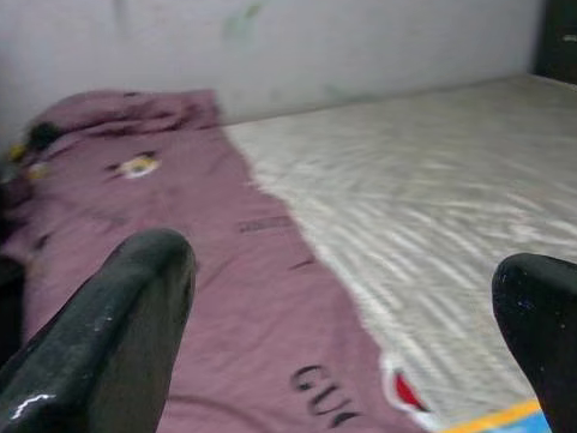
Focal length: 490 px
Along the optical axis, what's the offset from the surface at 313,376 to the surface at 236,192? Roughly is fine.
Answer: 41 cm, approximately.
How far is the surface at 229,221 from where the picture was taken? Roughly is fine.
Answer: It's about 87 cm away.
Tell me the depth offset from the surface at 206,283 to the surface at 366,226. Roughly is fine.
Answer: Looks like 14 cm.
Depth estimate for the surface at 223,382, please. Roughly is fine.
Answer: It's about 55 cm away.
